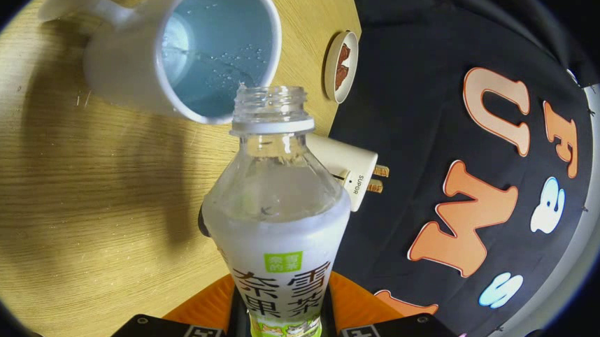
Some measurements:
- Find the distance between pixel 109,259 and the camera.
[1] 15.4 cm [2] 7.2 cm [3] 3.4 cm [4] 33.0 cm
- 1
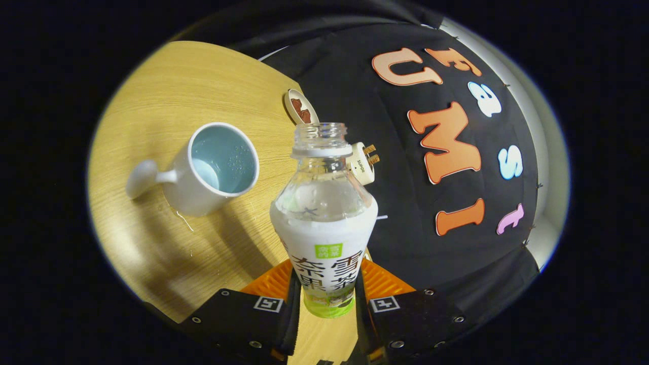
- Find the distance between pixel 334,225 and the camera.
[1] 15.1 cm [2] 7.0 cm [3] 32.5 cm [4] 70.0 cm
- 2
